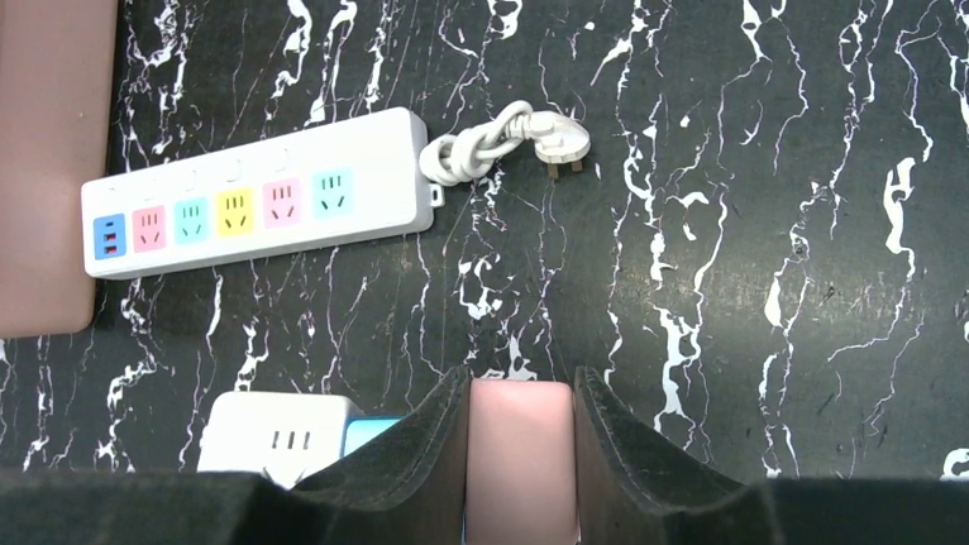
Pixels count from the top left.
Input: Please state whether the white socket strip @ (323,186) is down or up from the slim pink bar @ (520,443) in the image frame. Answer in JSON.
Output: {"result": "up"}
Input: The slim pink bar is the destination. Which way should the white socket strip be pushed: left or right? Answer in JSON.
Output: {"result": "right"}
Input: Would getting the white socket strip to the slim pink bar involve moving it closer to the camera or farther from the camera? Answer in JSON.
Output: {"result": "closer"}
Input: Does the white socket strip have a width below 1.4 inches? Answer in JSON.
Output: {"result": false}
